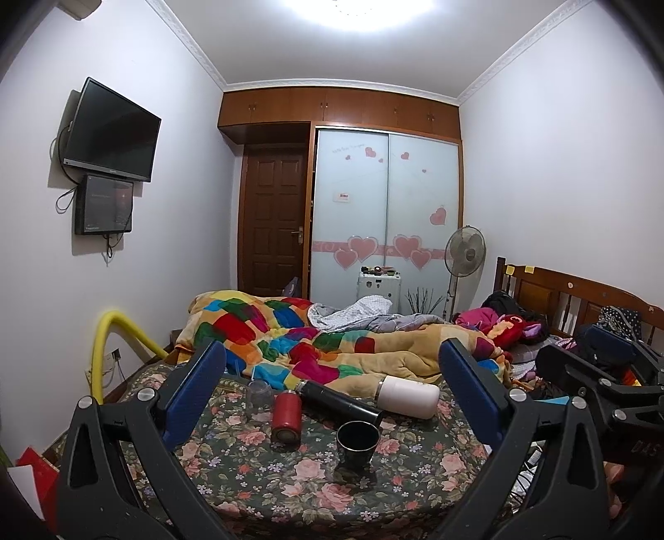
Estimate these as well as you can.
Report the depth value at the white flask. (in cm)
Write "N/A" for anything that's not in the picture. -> 48.5cm
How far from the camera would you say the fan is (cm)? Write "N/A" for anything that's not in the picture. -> 185.7cm
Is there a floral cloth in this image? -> Yes
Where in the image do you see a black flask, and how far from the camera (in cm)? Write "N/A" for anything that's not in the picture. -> (340, 401), 48.5cm
